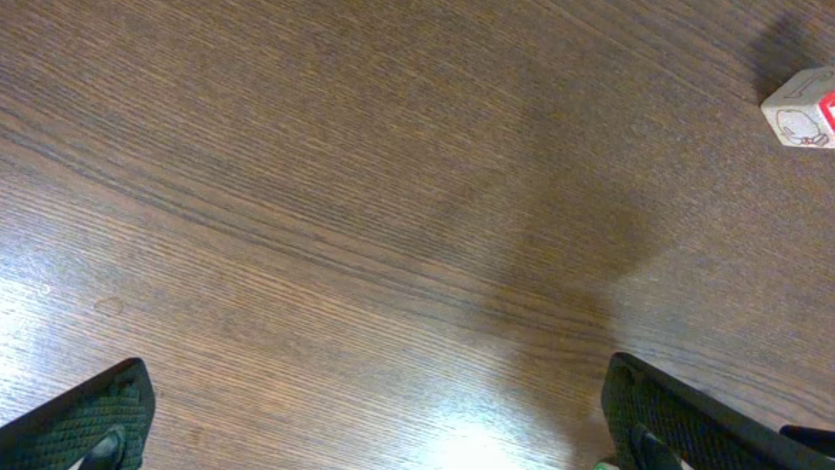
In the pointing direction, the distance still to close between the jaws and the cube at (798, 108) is 16 cm.
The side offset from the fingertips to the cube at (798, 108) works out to 21 cm to the right.
